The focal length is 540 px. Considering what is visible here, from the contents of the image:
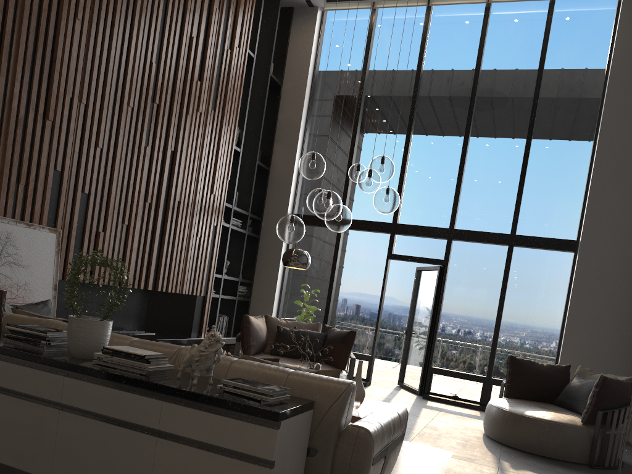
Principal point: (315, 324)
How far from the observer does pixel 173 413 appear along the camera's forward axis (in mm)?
2391

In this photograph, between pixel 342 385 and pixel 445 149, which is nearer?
pixel 342 385

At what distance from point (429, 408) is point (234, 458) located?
5.17 m

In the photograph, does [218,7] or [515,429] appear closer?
[515,429]

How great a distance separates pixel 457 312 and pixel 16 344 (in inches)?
247

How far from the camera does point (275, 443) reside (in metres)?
2.21

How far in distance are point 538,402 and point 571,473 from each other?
1.41 metres

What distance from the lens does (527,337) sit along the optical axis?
7.62 metres

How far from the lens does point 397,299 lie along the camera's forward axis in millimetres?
25961

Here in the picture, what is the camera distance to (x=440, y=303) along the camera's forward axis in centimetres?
794

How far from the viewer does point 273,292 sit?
28.6ft

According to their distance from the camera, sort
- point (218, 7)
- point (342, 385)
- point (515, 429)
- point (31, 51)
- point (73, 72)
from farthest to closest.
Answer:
point (218, 7)
point (515, 429)
point (73, 72)
point (31, 51)
point (342, 385)

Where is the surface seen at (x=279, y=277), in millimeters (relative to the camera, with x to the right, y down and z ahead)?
(-593, -768, 8727)

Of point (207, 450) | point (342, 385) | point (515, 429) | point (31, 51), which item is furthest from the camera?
point (515, 429)

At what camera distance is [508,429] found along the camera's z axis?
5459 mm

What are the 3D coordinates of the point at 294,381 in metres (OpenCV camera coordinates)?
(-0.10, 0.28, 2.65)

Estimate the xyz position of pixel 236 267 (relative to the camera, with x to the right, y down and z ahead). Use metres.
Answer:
(-1.24, -0.89, 8.41)

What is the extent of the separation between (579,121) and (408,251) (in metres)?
2.88

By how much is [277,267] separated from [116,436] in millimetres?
6370

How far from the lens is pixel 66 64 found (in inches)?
183

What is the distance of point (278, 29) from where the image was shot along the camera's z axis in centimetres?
869

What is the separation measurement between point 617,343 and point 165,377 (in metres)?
6.38
